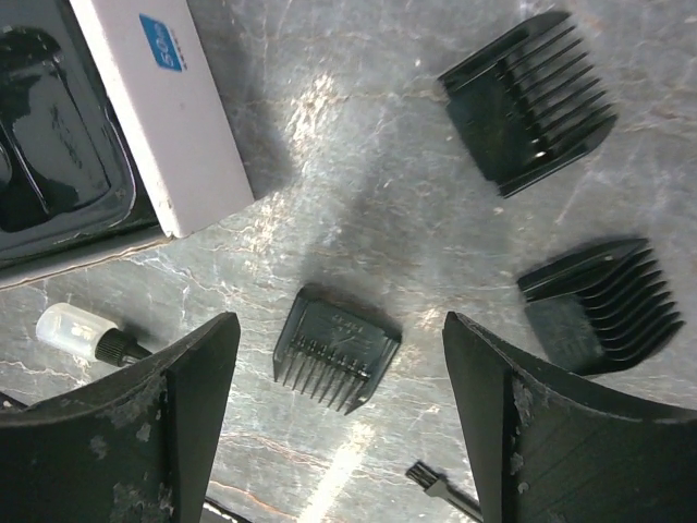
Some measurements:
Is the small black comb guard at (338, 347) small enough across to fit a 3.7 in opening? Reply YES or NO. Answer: YES
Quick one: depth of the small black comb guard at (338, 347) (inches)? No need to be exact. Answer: 7 in
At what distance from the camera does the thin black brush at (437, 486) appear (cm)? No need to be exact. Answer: 21 cm
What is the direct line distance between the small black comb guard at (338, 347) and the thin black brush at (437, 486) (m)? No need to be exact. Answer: 0.09 m
